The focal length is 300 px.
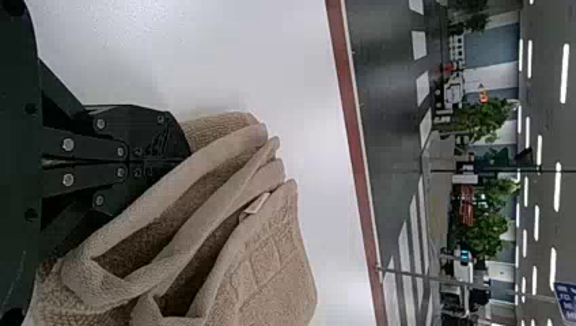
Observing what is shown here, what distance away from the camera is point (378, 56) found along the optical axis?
3728 mm

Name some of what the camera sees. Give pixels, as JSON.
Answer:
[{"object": "small pale label", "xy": [256, 204]}]

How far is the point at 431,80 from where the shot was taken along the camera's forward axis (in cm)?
773.3

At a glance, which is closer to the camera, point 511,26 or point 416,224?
point 416,224

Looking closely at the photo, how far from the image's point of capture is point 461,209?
35.012 feet

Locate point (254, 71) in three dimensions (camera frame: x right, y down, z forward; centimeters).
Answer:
(-3.4, -9.2, 29.7)

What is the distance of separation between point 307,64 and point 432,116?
28.208 ft

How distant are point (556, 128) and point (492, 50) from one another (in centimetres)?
684.2

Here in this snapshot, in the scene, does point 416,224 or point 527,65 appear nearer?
point 416,224

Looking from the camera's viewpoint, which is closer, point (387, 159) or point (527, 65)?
point (387, 159)

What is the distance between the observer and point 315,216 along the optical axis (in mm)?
389

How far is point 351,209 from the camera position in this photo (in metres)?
0.49

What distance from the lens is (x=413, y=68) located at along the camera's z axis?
573.5 cm

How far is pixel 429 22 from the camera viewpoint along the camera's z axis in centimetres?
788.5

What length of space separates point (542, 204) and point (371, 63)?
8.20 m

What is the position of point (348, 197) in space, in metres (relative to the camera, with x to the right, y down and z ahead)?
(0.098, 0.059, 0.482)

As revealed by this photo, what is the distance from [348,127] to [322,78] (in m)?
2.49

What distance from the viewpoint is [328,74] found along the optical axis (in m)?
0.42
